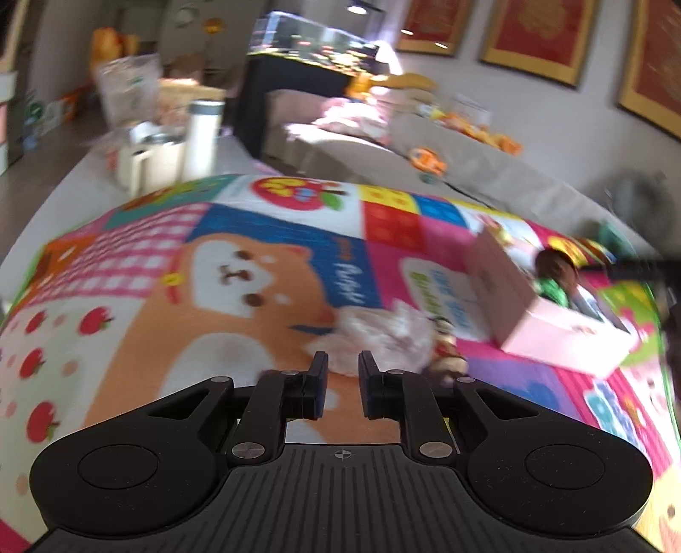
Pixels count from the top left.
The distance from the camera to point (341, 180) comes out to 122.9 cm.
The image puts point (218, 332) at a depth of 19.7 cm.
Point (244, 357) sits 18.8 cm from the camera.
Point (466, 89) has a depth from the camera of 156.8 cm.
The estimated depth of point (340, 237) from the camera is 38.0 cm.
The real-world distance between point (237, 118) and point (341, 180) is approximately 147.9 cm.
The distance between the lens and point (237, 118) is 213.4 cm.
